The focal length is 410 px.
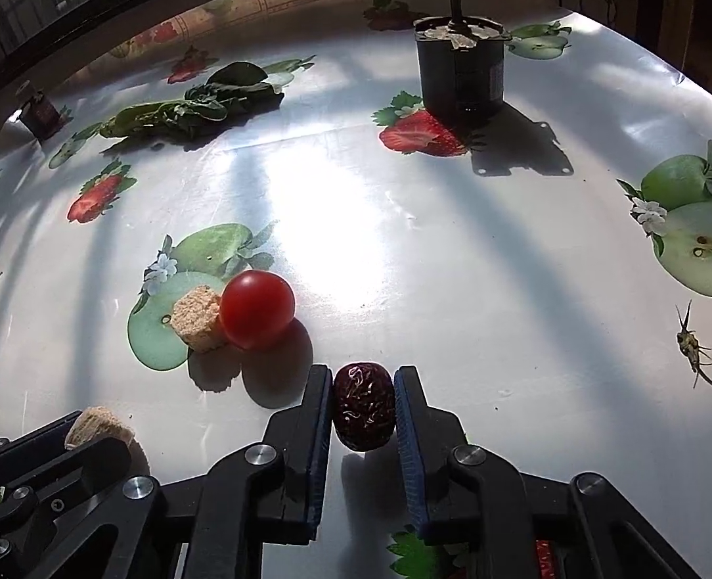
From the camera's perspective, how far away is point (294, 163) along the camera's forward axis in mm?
241

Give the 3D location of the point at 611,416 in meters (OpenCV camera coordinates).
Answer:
(0.090, 0.046, 0.116)

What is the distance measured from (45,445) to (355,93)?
30.2 cm

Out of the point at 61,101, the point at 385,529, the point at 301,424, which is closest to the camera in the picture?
the point at 301,424

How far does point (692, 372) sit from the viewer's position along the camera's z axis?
0.376 ft

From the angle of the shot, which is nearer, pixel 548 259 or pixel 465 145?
pixel 548 259

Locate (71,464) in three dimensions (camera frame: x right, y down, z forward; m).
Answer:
(-0.098, 0.061, 0.104)

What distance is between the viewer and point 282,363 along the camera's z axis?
0.512 ft

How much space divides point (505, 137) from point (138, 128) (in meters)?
0.322

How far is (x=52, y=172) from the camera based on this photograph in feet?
1.133

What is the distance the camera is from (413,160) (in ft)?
0.726

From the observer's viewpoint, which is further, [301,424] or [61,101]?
[61,101]

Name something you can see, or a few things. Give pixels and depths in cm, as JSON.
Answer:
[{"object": "tomato", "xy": [257, 309], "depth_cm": 14.6}, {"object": "insect", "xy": [692, 344], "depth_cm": 11.9}, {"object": "chunk", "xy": [196, 317], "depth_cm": 15.7}, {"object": "dark red wrinkled date", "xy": [362, 415], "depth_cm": 11.3}, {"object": "black cylinder motor", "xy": [461, 64], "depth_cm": 20.8}]

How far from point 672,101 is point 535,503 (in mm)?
259

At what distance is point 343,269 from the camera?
0.592 ft

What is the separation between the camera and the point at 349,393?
0.381 ft

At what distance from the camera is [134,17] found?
860mm

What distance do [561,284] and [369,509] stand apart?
0.115 metres
